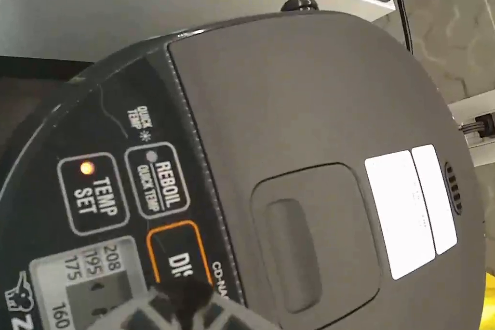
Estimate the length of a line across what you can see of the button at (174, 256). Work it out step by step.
Physical span: about 1.7 cm
Edges: (152, 261), (204, 251)
Span in the image = sqrt((204 - 152)^2 + (261 - 251)^2) = 53 px
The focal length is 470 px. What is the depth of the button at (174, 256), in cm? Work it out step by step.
Distance from the camera = focal length * physical span / span in the image = 470 * 1.7 / 53 = 15.1 cm
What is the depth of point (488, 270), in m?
0.491
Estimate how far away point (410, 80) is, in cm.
24.4
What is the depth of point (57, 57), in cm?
44.2
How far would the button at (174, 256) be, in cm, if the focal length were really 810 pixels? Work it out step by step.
Distance from the camera = focal length * physical span / span in the image = 810 * 1.7 / 53 = 26.0 cm
